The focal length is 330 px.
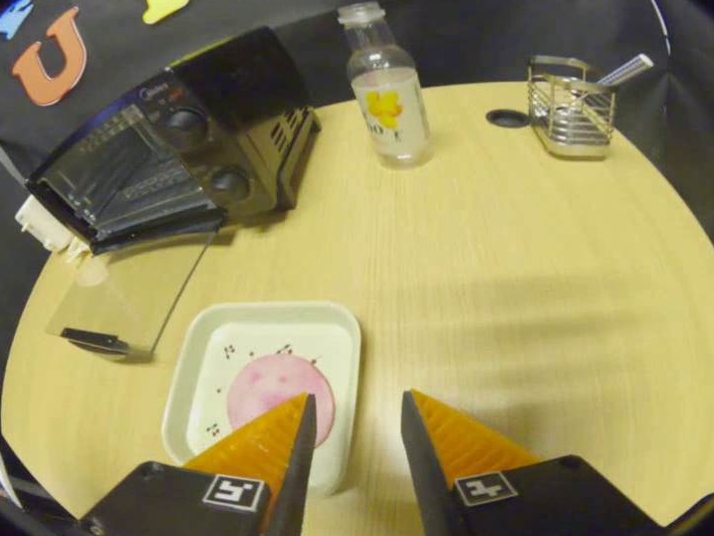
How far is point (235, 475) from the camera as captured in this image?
2.91 inches

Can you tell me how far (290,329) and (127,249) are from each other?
357mm

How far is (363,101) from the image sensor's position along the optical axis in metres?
0.249

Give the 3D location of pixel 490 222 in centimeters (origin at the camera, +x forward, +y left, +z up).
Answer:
(23.4, -10.5, 4.1)

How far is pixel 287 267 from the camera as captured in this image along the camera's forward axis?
0.881 feet

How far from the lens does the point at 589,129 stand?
218 mm

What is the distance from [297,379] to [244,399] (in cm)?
4.3

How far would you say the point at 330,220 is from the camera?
288mm

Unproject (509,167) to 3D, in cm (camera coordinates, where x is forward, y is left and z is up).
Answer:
(26.5, -14.5, 10.8)

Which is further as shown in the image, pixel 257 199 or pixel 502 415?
pixel 257 199

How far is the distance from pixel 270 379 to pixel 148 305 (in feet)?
0.677

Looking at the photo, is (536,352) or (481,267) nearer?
(536,352)

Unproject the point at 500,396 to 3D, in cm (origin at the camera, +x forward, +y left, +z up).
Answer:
(15.6, -8.2, -8.2)

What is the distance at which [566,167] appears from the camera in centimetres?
24.4

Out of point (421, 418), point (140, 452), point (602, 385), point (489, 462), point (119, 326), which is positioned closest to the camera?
point (489, 462)

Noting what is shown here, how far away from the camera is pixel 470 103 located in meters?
0.362

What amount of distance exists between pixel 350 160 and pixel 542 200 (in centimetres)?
21.0

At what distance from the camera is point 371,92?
0.235 meters

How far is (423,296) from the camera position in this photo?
21.3cm

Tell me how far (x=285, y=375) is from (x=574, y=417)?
0.186 meters

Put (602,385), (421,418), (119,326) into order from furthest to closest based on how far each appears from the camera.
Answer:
(119,326) → (602,385) → (421,418)

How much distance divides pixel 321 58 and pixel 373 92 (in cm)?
36.5

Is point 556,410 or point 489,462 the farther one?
point 556,410
